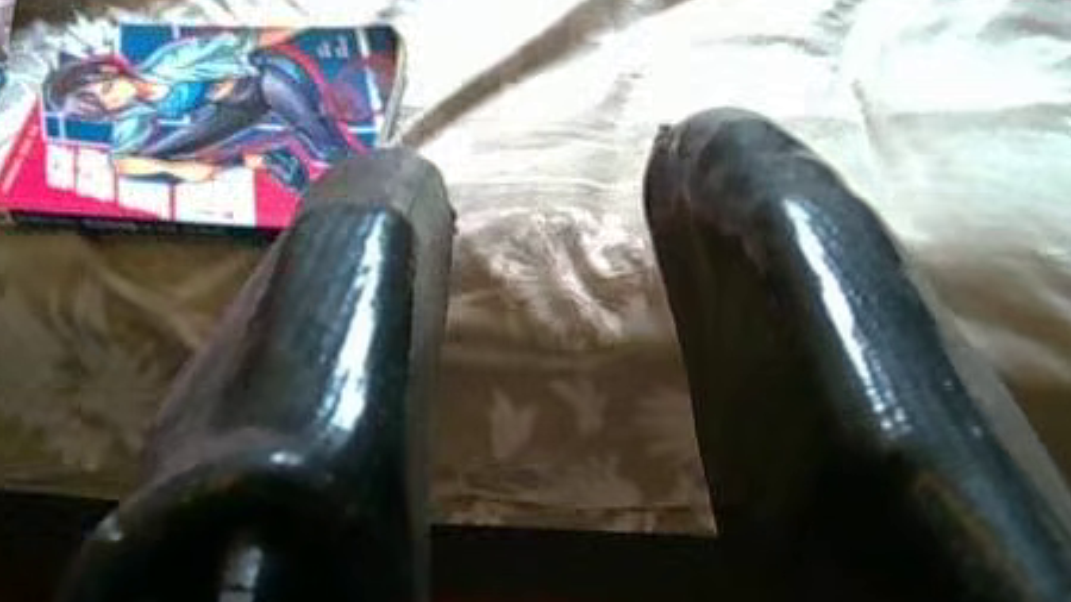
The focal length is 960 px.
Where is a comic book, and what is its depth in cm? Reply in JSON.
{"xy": [196, 124], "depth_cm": 54.3}
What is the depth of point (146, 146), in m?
0.537
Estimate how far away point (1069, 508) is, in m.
0.075
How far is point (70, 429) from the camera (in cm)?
62.1
